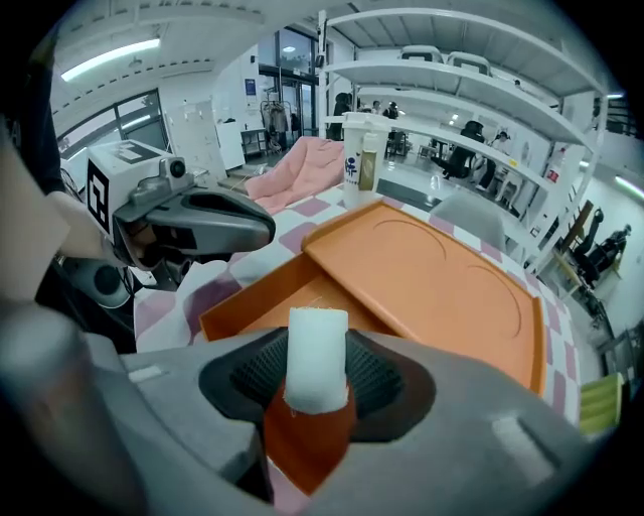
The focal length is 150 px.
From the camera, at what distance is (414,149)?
3.822 meters

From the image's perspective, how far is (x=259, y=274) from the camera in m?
0.208

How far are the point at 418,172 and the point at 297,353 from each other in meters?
1.709

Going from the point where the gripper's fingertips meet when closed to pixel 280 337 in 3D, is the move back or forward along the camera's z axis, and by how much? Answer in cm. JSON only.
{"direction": "back", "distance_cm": 2.2}

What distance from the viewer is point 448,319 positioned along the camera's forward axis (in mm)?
86

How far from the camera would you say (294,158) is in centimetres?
121.9

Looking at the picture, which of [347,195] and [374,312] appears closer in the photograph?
[374,312]

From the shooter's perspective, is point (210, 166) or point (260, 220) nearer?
point (260, 220)

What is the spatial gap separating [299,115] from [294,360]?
5.989 m

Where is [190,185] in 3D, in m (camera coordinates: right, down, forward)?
(-0.141, -0.077, 0.130)

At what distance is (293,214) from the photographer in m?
0.326

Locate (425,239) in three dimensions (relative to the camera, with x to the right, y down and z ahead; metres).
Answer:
(0.118, -0.018, 0.150)

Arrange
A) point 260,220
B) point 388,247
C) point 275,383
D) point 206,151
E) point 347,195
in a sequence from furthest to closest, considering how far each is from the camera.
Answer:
point 206,151 → point 347,195 → point 388,247 → point 260,220 → point 275,383

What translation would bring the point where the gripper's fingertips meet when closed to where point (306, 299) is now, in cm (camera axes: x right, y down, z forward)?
(-0.8, -0.1, 7.0)

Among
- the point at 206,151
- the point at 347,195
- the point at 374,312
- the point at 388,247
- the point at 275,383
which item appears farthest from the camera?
the point at 206,151

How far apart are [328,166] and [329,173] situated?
123mm

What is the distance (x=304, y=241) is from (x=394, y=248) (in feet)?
0.291

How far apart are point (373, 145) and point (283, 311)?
284 mm

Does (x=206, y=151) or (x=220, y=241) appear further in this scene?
(x=206, y=151)

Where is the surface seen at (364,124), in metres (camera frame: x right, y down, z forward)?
(0.074, -0.212, 0.196)

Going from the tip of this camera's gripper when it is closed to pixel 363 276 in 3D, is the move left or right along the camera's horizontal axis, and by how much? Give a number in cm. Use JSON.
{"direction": "right", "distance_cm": 4.3}

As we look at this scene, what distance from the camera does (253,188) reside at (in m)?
1.160

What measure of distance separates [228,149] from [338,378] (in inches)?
163.56

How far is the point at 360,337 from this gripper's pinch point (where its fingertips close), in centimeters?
4.0

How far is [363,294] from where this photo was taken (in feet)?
0.350

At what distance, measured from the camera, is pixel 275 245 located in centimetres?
25.3

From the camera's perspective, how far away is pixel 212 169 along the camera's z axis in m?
2.730
